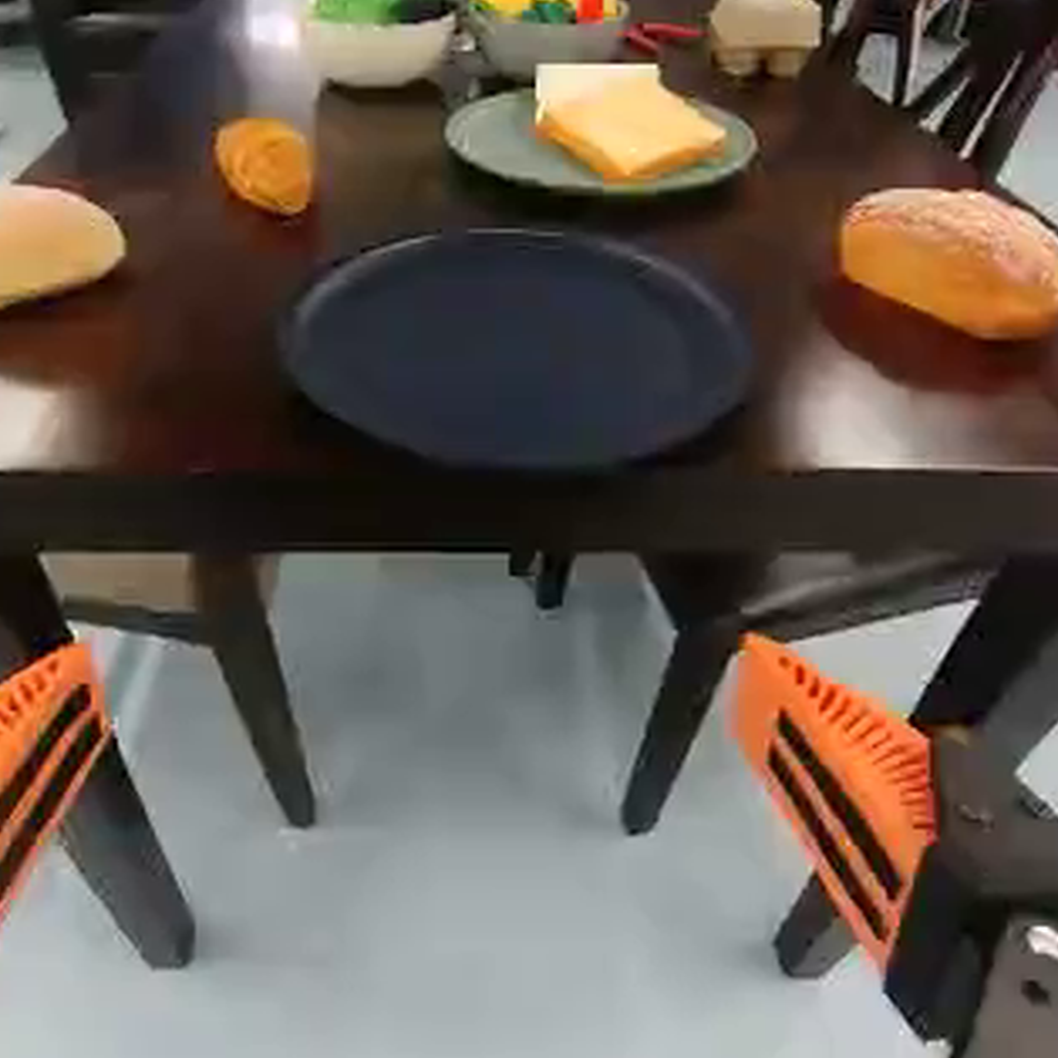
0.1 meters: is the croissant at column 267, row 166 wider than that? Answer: No.
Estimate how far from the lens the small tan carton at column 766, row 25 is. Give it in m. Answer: 0.824 meters.
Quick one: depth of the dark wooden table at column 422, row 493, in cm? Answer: 38.1 centimeters.
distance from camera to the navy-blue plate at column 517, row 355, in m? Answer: 0.439 meters.
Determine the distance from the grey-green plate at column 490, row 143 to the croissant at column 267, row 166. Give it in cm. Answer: 20.8 centimeters.
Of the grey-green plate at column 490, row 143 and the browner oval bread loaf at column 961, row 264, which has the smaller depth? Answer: The browner oval bread loaf.
